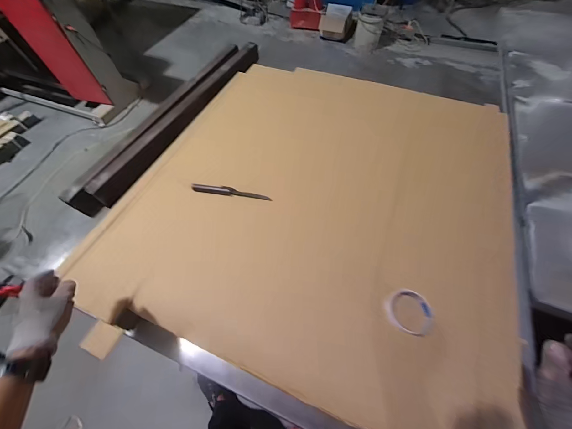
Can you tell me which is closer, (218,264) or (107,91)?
(218,264)

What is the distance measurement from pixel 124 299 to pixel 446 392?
0.690m

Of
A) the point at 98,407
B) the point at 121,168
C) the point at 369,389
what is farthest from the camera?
the point at 98,407

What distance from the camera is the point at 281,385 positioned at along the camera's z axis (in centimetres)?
58.4

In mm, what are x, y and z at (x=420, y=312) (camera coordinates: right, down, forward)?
(289, 211, 516)

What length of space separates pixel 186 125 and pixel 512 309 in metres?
1.043

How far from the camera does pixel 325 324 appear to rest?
58.2 centimetres

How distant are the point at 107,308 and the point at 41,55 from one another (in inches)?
98.76

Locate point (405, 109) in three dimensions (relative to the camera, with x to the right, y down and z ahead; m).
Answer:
(0.471, -0.413, 0.950)

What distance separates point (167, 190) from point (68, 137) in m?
2.177

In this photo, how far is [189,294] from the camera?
60.9cm

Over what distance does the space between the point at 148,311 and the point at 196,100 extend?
714 millimetres

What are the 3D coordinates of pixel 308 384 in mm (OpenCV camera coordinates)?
(52, 398, 564)

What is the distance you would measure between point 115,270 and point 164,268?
114mm

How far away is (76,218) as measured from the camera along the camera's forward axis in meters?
0.723

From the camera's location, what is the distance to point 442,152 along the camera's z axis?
0.827 metres

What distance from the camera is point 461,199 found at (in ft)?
2.373

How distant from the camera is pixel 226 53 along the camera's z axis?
104.6cm

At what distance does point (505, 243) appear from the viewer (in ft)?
1.888

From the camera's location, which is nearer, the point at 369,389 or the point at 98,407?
the point at 369,389

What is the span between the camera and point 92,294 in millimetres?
550

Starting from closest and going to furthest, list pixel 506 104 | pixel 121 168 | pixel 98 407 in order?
1. pixel 121 168
2. pixel 506 104
3. pixel 98 407
